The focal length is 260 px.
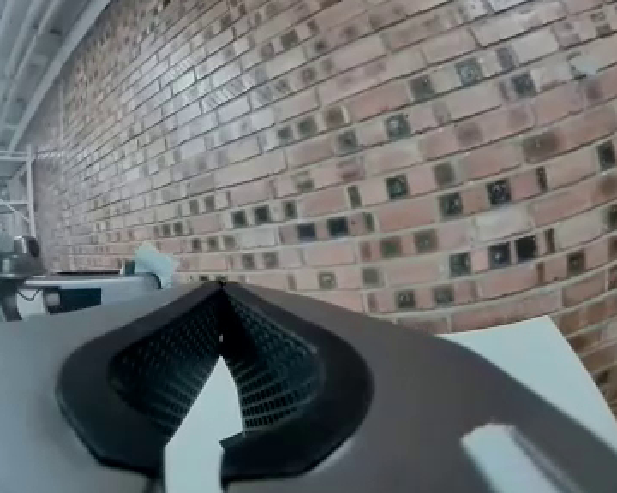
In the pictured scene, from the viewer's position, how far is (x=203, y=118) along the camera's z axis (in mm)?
668

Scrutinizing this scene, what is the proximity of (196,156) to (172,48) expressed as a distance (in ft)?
1.44

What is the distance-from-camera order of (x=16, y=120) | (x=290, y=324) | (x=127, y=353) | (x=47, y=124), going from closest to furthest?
1. (x=127, y=353)
2. (x=290, y=324)
3. (x=47, y=124)
4. (x=16, y=120)

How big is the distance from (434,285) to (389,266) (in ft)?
0.33

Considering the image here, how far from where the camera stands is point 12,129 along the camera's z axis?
1.68m

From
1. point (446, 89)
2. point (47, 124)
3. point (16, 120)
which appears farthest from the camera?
point (16, 120)

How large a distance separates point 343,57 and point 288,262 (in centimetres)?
51.4

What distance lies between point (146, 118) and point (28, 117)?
2.52 meters

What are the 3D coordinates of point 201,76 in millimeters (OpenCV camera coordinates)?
(-313, -522, 631)

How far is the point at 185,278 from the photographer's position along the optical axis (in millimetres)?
839

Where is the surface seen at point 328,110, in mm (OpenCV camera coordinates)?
(59, -302, 546)

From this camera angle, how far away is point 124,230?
93.9 centimetres

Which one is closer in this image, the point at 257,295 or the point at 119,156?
the point at 257,295

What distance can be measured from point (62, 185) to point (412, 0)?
2028 millimetres

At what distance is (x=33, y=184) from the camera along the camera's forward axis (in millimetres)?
1502

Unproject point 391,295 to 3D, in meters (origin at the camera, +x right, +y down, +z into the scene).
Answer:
(0.183, 0.110, 0.611)

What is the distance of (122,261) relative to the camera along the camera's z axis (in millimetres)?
989

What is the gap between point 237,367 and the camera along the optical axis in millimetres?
107

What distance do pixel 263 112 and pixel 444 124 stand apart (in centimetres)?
42.5

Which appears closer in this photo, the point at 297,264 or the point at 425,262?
the point at 425,262

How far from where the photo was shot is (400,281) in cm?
59.7

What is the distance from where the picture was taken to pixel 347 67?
0.50m
